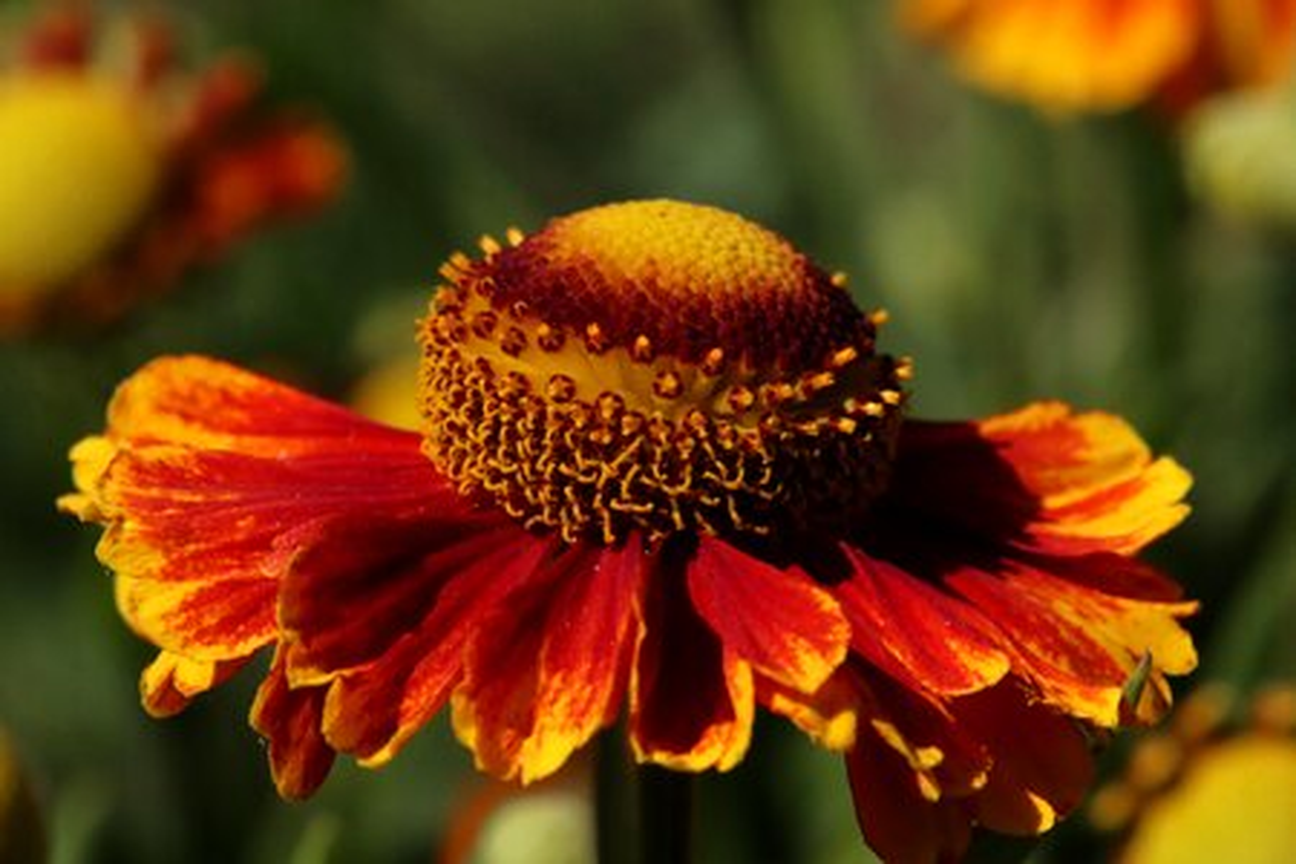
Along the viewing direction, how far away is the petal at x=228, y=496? 17 cm
